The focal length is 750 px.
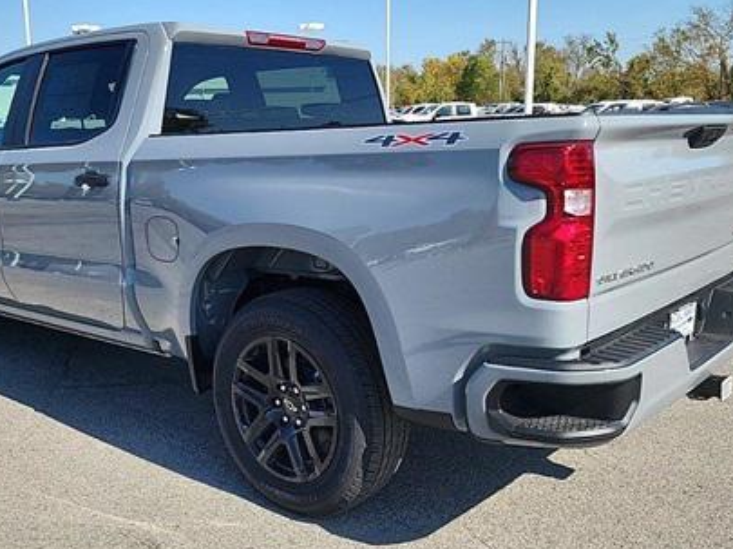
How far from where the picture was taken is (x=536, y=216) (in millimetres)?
2354

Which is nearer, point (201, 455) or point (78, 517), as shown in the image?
point (78, 517)

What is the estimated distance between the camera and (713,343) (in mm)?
3256

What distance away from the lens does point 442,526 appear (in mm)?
3109

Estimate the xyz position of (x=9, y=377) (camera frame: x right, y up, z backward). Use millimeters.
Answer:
(-2327, -672, -4809)

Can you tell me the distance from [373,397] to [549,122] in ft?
3.87

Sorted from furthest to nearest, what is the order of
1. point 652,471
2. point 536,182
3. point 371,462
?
point 652,471
point 371,462
point 536,182

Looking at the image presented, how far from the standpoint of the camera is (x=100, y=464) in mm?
3598

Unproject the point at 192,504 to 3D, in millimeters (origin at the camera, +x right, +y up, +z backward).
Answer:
(-752, -990, -3241)

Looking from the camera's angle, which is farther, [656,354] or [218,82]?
[218,82]

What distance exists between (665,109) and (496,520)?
5.96ft

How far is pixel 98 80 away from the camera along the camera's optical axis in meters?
3.75

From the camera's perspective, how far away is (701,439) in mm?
3880

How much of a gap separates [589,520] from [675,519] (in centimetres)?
35

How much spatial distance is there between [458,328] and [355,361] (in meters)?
0.48

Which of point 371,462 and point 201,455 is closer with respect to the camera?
point 371,462

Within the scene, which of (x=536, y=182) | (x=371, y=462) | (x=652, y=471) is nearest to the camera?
(x=536, y=182)

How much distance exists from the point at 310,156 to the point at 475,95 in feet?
232

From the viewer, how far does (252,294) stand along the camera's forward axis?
138 inches

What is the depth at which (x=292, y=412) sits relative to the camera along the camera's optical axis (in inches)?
122

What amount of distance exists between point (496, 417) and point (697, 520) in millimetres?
1217

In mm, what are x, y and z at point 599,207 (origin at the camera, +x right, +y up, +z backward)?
(735, 213, -2422)

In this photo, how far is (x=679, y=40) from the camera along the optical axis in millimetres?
65158
